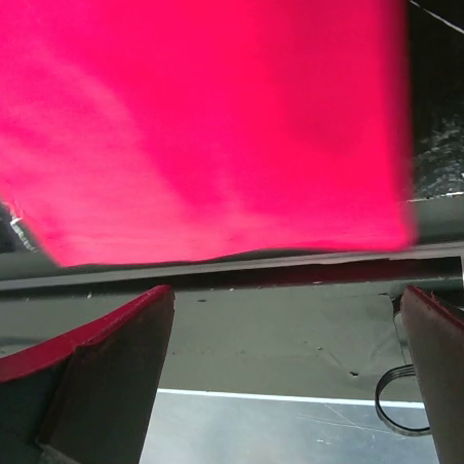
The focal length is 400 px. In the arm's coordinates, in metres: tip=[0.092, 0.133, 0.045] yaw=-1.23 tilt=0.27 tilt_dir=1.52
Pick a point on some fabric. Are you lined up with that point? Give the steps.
Fabric: at (151, 127)
Where the gripper would land: (309, 227)
Error right in the image ≈ -0.064 m
Error up in the image ≈ 0.042 m
Image right, in the arm's axes = (cos(yaw), sin(yaw)) = (cos(-1.23), sin(-1.23)) = (0.334, -0.942)
Image up, in the arm's axes = (-sin(yaw), cos(yaw)) = (0.942, 0.334)
Move = error right · image right + error up · image up = -0.064 · (0.334, -0.942) + 0.042 · (0.942, 0.334) = (0.018, 0.074) m
Goal = tip + move = (0.092, 0.133) + (0.018, 0.074) = (0.110, 0.207) m
Length of the move = √(0.018² + 0.074²) = 0.076 m
Lined up (within 0.02 m)? 0.076 ≥ 0.02, so no
